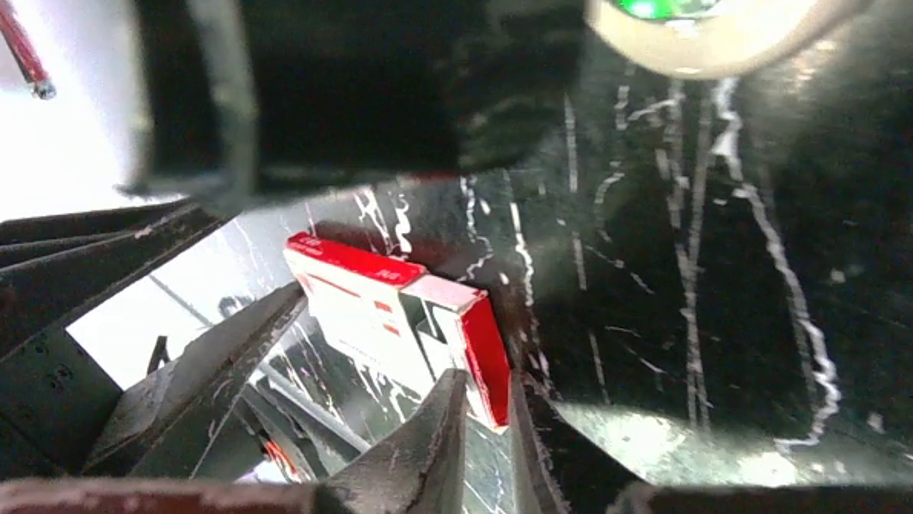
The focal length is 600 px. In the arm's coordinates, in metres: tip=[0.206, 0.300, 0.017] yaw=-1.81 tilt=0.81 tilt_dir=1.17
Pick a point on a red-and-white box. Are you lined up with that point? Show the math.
Red-and-white box: pixel (410, 324)
Going straight down, the gripper lands at: (489, 385)
Error right in the picture ≈ -0.024 m
Error up in the picture ≈ 0.007 m
Picture right, in the arm's axes = (cos(yaw), sin(yaw)) = (cos(-1.81), sin(-1.81)) = (-0.237, -0.972)
Picture up, in the arm's axes = (-sin(yaw), cos(yaw)) = (0.972, -0.237)
Move = error right * picture right + error up * picture up = -0.024 * (-0.237, -0.972) + 0.007 * (0.972, -0.237) = (0.012, 0.022) m
Target = tip + move = (0.206, 0.300) + (0.012, 0.022) = (0.218, 0.322) m
Distance to move = sqrt(0.012^2 + 0.022^2) = 0.025 m
Lined up (within 0.02 m)? 0.025 >= 0.02, so no
